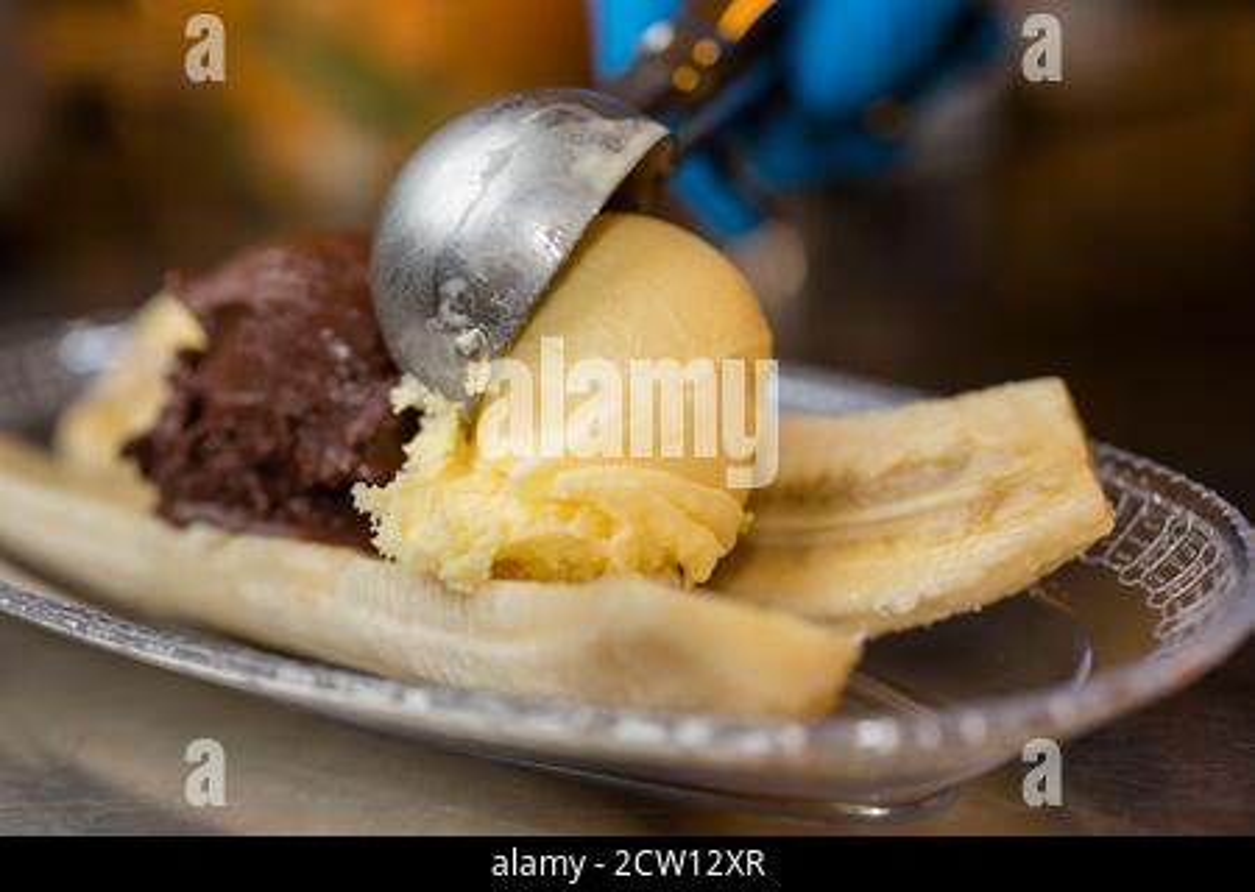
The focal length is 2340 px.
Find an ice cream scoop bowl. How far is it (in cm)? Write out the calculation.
Location: (500, 221)
Opposite edges: (391, 349), (609, 98)
Apparent size = sqrt((609 - 391)**2 + (349 - 98)**2) = 332 px
Physical size ~ 4.9 cm
Distance from the camera = focal length * physical size / apparent size = 2340 * 4.9 / 332 = 34.5 cm
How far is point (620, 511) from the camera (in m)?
0.34
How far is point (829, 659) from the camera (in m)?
0.30
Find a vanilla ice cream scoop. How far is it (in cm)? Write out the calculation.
Location: (595, 427)
Opposite edges: (425, 572), (748, 288)
Apparent size = sqrt((748 - 425)**2 + (572 - 288)**2) = 430 px
Physical size ~ 6.3 cm
Distance from the camera = focal length * physical size / apparent size = 2340 * 6.3 / 430 = 34.3 cm
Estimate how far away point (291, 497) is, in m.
0.38
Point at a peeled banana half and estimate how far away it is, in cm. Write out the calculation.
Location: (921, 508)
Opposite edges: (712, 581), (1089, 461)
Apparent size = sqrt((1089 - 712)**2 + (581 - 461)**2) = 396 px
Physical size ~ 6.0 cm
Distance from the camera = focal length * physical size / apparent size = 2340 * 6.0 / 396 = 35.5 cm
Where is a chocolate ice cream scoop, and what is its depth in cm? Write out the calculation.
Location: (280, 397)
Opposite edges: (246, 531), (316, 235)
Apparent size = sqrt((316 - 246)**2 + (531 - 235)**2) = 304 px
Physical size ~ 5.0 cm
Distance from the camera = focal length * physical size / apparent size = 2340 * 5.0 / 304 = 38.5 cm
